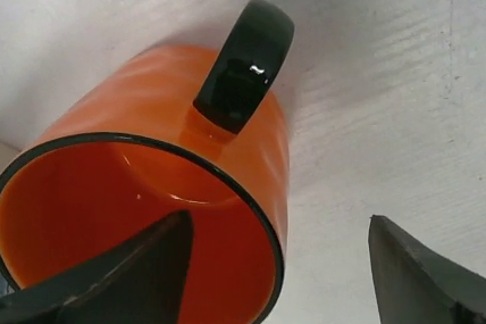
- Is the orange ribbed ceramic mug to the left or right of the gripper in the image?
- left
- Would the handle remain out of reach after the fingertips travel 3 centimeters straight toward it? Return a boolean.
- true
- With respect to the orange ribbed ceramic mug, does the handle appear down or up in the frame?
- up
